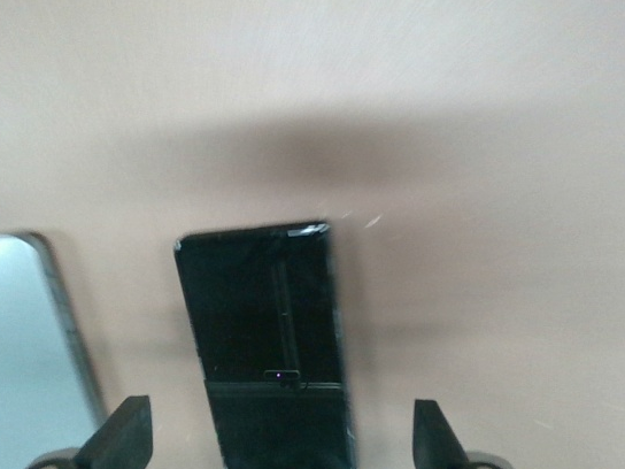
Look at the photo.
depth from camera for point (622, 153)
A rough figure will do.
18 cm.
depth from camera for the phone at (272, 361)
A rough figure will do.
21 cm.
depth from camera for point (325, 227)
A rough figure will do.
19 cm.
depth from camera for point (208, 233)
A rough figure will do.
20 cm.
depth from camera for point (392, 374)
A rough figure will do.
22 cm.
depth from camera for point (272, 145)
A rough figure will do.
19 cm.
